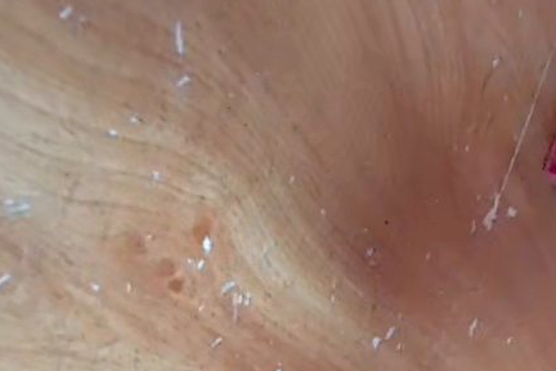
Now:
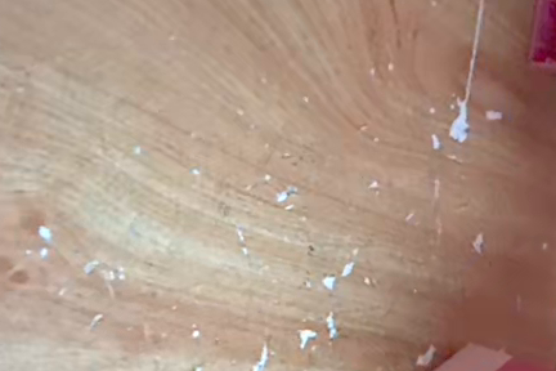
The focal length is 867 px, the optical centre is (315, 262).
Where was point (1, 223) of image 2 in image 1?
[179, 226]
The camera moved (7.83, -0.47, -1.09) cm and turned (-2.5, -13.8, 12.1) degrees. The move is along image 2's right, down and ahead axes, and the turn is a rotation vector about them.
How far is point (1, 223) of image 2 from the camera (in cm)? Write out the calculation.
Match in image 1: (179, 226)
Lens distortion: small
Corrected for the turn = (179, 226) rotated by (2.5, 13.8, -12.1) degrees = (379, 196)
Disparity in x = 379 - 1 = 378 px
Pixels from centre = 379 - 315 = 64 px
Depth = (focal length * move right - pixels from centre * move ahead) / disparity = (867 * 7.83 - 64 * (-1.09)) / 378 = (6788.61 - (-69.76)) / 378 = 6858.37 / 378 = 18.1 cm
